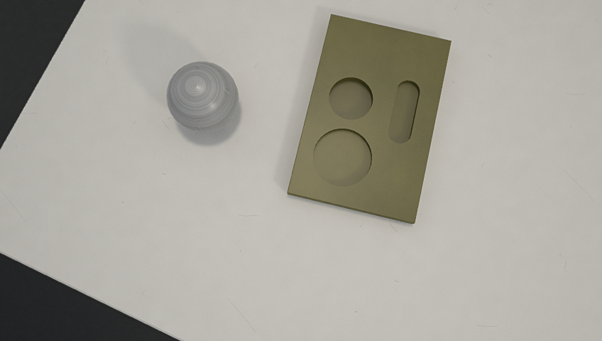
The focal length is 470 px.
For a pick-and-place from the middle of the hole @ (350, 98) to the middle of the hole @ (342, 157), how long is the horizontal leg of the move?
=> 5.1 centimetres
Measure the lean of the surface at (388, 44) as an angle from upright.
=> 90°
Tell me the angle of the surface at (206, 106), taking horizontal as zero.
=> 37°
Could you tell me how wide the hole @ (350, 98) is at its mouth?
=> 3.7 centimetres
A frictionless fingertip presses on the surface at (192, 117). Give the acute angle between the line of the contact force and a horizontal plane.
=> 39°
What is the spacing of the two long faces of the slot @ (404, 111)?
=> 1.9 centimetres
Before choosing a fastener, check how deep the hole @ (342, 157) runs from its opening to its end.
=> 0.6 centimetres
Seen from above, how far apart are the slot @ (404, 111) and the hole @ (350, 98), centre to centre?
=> 4.6 centimetres
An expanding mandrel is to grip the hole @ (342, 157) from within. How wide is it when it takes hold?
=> 4.9 centimetres
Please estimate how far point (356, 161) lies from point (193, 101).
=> 13.9 centimetres
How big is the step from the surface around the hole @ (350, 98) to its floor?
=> 0.9 centimetres
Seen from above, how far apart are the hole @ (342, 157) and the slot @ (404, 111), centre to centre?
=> 6.5 centimetres
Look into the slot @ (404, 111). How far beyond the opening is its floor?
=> 0.6 centimetres
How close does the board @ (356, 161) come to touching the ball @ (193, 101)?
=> 5.6 centimetres
